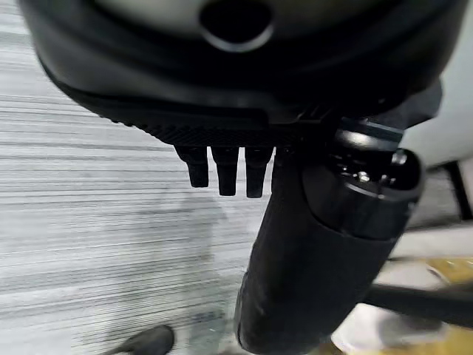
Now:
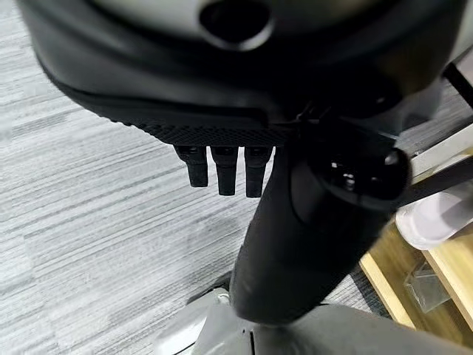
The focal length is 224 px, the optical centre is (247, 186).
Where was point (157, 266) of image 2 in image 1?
[42, 253]
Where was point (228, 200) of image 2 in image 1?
[158, 208]
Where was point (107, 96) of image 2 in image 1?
on the gripper
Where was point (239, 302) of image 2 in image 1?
on the gripper
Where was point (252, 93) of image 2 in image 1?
on the gripper
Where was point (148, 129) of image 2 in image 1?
on the gripper
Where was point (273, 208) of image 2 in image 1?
on the gripper
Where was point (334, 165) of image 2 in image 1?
on the gripper
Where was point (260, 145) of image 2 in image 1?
on the gripper
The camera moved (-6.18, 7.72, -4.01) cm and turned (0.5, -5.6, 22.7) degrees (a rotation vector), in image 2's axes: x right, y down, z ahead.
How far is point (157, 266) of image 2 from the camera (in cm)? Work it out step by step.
In image 1: (42, 253)
Lens distortion: small
Without the rotation = (42, 253) rotated by (-0.5, 5.6, -22.7) degrees = (116, 315)
Parallax in y = 315 - 266 = 49 px
Pixels from centre = 315 - 186 = 129 px
Depth = (focal length · move down - pixels from centre · move ahead) / parallax = (224 · 7.72 - 129 · (-4.01)) / 49 = (1729.28 - (-517.29)) / 49 = 2246.57 / 49 = 45.8 cm
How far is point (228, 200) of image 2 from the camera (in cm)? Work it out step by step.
In image 1: (158, 208)
Lens distortion: small
Without the rotation = (158, 208) rotated by (-0.5, 5.6, -22.7) degrees = (197, 237)
Parallax in y = 237 - 200 = 37 px
Pixels from centre = 237 - 186 = 51 px
Depth = (focal length · move down - pixels from centre · move ahead) / parallax = (224 · 7.72 - 51 · (-4.01)) / 37 = (1729.28 - (-204.51)) / 37 = 1933.79 / 37 = 52.3 cm
